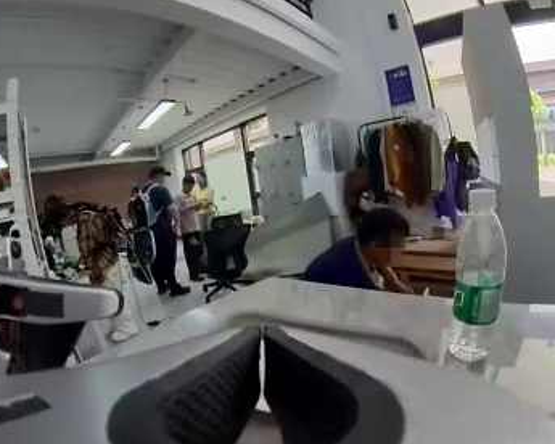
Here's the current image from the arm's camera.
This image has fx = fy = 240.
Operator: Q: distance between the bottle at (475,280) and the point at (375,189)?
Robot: 2.51m
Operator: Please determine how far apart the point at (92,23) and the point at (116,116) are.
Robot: 2.37m
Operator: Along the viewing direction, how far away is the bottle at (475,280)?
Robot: 0.25m
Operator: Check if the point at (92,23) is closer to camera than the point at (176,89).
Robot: yes
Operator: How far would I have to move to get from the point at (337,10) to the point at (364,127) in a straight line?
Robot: 1.84m
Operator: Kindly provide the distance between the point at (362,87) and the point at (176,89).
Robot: 2.67m
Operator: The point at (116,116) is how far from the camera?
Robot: 3.46m
